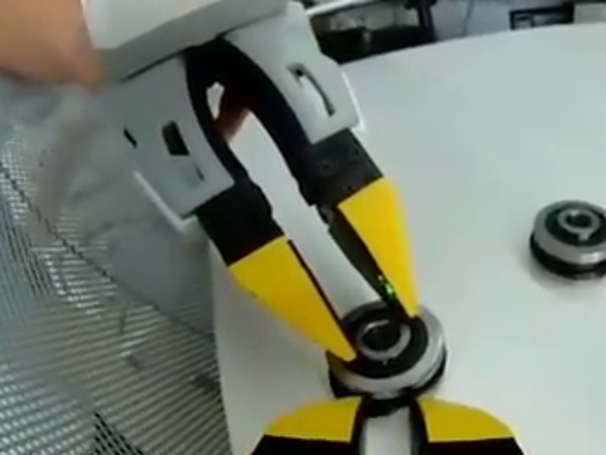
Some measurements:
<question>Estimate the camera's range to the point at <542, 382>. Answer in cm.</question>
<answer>11.0</answer>
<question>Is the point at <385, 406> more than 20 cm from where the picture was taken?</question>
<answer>Nope.</answer>
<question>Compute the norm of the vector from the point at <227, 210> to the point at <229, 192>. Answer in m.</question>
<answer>0.006</answer>
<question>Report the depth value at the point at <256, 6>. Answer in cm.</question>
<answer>10.7</answer>
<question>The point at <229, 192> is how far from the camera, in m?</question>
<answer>0.124</answer>
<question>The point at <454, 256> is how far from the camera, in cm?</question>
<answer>17.6</answer>
